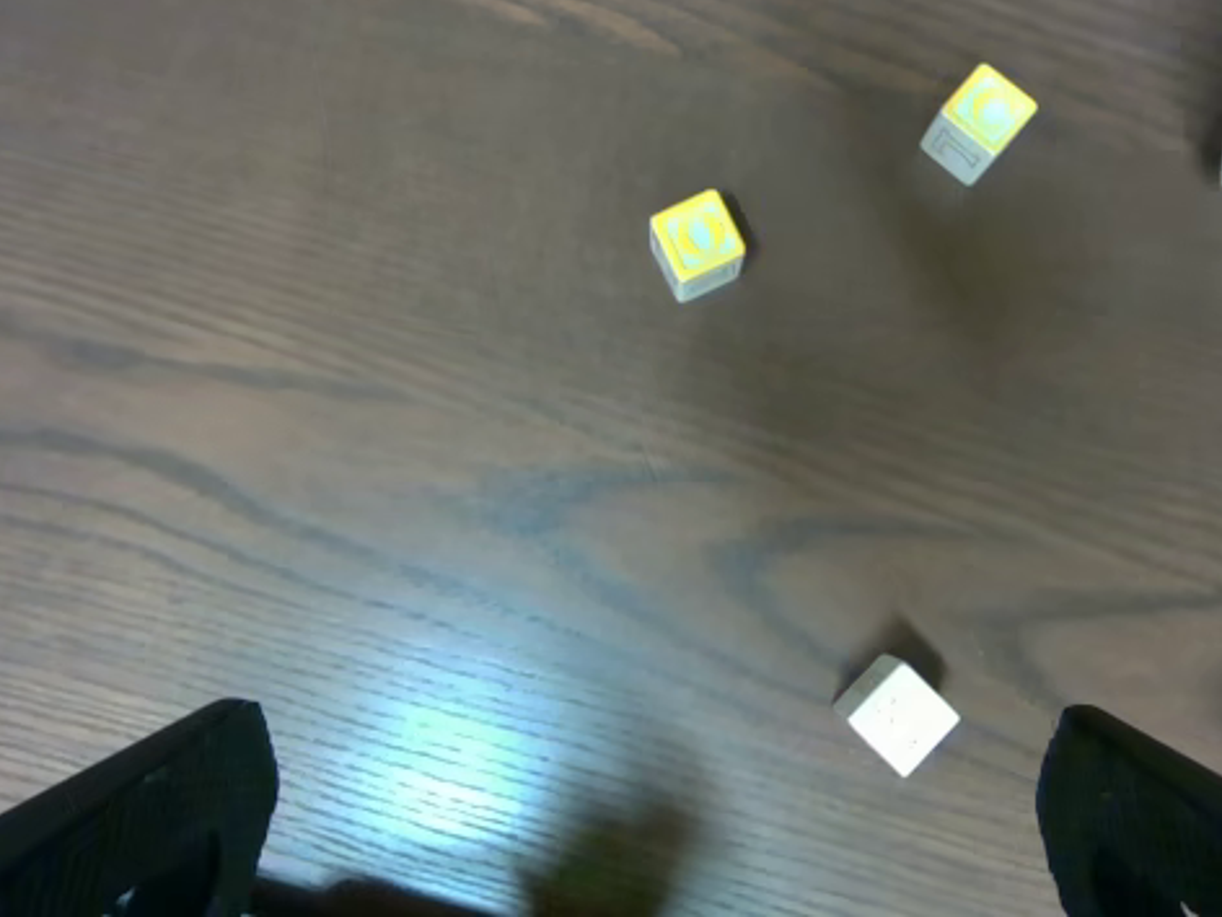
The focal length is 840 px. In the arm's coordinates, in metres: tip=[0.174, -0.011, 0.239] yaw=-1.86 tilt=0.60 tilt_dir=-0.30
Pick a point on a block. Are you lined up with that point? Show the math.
Block: pixel (891, 708)
Going straight down, the gripper lands at: (641, 625)
Gap right in the picture ≈ 0.093 m
Gap up in the picture ≈ -0.028 m
Picture right, in the arm's axes = (cos(yaw), sin(yaw)) = (cos(-1.86), sin(-1.86)) = (-0.285, -0.958)
Picture up, in the arm's axes = (-sin(yaw), cos(yaw)) = (0.958, -0.285)
Move = gap right * picture right + gap up * picture up = 0.093 * (-0.285, -0.958) + (-0.028) * (0.958, -0.285) = (-0.053, -0.081) m
New position = tip + move = (0.174, -0.011) + (-0.053, -0.081) = (0.121, -0.092) m
Distance to move = sqrt((-0.053)^2 + (-0.081)^2) = 0.097 m
Lined up (within 0.02 m)? 0.097 >= 0.02, so no
